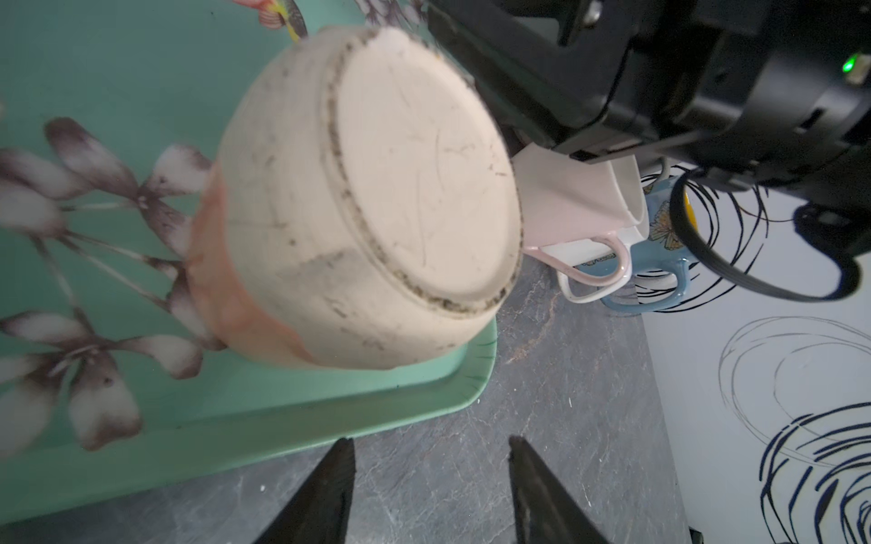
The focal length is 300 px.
1. Which side, right or left, should the arm veer to avoid clipping the handle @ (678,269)?
left
2. Sharing only one half of the picture, left or right, which half would mostly show the handle?
right
3. Which way should the camera turn, left or right, for the mug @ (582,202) to leave the frame before whatever is at the centre of the current view does?
left
4. Someone sharing the camera's viewpoint is told to glance toward the tray @ (261,412). With 12 o'clock straight ahead, should they glance nearer 9 o'clock or 3 o'clock?
9 o'clock
5. Imagine arms parked at each side of the frame. Which arm, right or left, would need to stretch less to reach the tray @ (261,412)?
left
